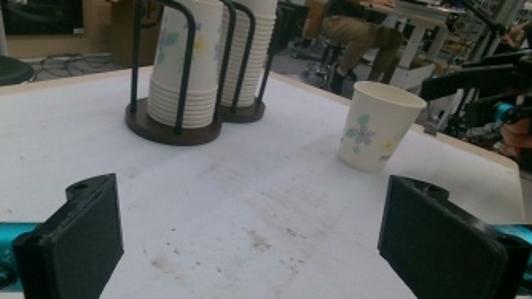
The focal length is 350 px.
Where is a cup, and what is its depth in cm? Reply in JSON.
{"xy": [384, 108], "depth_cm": 33.4}
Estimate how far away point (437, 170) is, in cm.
42.2
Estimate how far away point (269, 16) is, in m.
0.386
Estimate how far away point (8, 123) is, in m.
0.332
